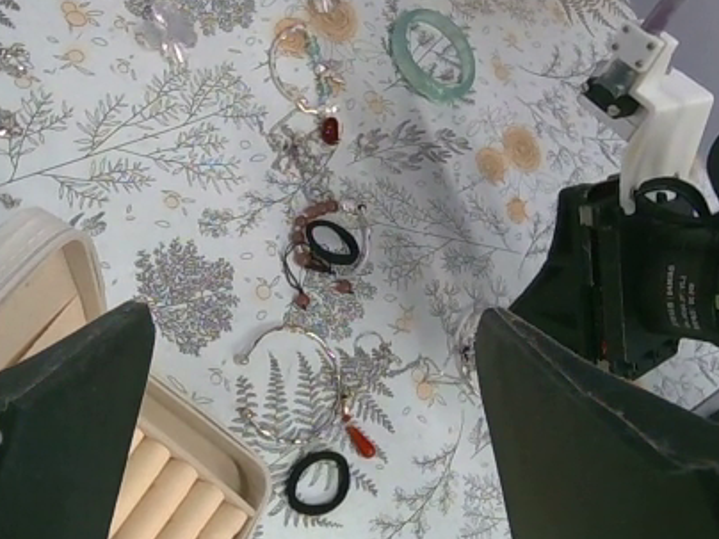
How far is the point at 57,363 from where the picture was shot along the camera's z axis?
0.105 m

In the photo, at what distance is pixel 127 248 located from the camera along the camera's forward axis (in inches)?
14.16

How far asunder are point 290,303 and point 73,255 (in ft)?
0.564

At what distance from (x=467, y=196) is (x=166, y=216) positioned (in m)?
0.225

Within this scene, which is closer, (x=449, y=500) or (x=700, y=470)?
(x=700, y=470)

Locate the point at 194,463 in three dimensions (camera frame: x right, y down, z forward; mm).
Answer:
(-78, 91, 326)

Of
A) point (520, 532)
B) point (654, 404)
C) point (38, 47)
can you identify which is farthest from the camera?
point (38, 47)

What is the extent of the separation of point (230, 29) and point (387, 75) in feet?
0.393

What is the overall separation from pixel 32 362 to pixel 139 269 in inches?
10.38

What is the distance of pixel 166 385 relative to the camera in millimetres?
328

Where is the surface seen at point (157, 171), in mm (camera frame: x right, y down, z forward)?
(-113, -55, 379)

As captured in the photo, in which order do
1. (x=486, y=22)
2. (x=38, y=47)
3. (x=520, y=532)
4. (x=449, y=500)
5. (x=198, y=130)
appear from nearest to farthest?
(x=520, y=532) < (x=38, y=47) < (x=198, y=130) < (x=449, y=500) < (x=486, y=22)

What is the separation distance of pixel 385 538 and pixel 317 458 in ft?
0.207

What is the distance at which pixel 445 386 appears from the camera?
17.74 inches

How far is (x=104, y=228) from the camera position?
356mm

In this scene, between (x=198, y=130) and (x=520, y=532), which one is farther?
(x=198, y=130)

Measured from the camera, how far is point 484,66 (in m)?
0.552

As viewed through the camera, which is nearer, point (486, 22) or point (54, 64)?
point (54, 64)

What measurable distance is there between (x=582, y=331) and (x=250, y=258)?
18.4 centimetres

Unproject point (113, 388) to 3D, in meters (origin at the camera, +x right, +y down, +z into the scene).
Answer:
(-0.045, 0.022, 0.124)

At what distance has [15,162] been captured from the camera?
339mm

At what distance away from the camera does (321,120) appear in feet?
1.475

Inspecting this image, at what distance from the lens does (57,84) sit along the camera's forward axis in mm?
360
